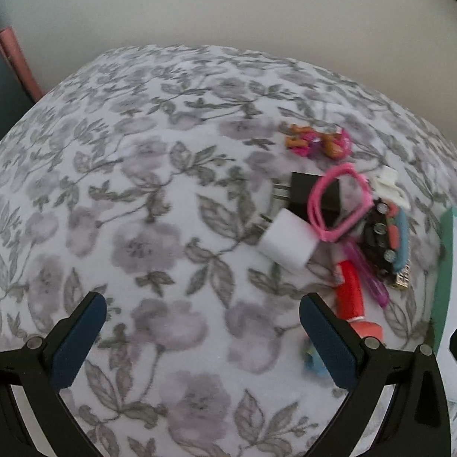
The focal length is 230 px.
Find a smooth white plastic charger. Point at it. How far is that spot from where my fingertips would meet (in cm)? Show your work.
Where the fingertips would meet: pixel (201, 288), depth ≈ 13.1 cm
Smooth white plastic charger: pixel (288, 241), depth ≈ 17.5 cm
Ahead = object depth - fingertip depth = 17.5 - 13.1 = 4.4 cm
Right of the fingertips ≈ 7.0 cm
Down from the fingertips ≈ -2.5 cm
Straight-line distance = √(ahead² + right² + down²) = √(4.4² + 7.0² + (-2.5)²) = 8.6 cm
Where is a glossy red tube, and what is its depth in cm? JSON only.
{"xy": [350, 293], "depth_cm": 15.2}
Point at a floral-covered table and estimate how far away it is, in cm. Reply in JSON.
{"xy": [136, 241], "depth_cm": 21.9}
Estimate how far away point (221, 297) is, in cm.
18.7
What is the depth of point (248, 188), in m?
0.23
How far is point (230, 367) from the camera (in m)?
0.16
